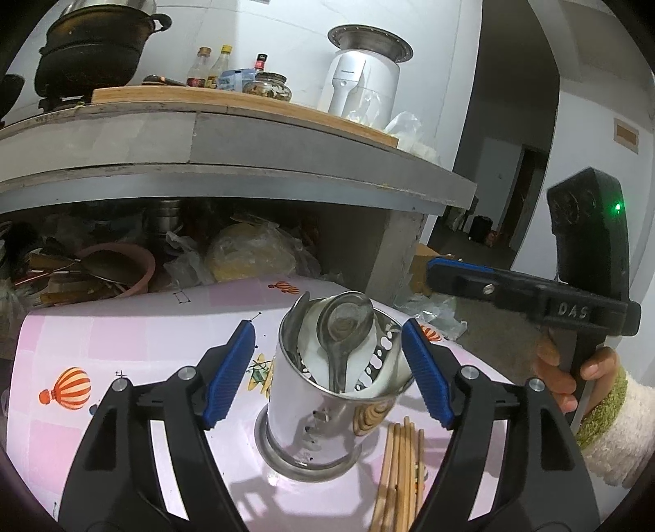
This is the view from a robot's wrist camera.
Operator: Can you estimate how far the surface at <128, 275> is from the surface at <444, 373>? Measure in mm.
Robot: 576 mm
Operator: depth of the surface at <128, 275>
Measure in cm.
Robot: 41 cm
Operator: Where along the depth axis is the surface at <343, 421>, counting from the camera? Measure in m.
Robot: 0.14 m
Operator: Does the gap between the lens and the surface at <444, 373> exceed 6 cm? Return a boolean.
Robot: true
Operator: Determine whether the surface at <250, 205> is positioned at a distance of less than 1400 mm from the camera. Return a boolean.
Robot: true
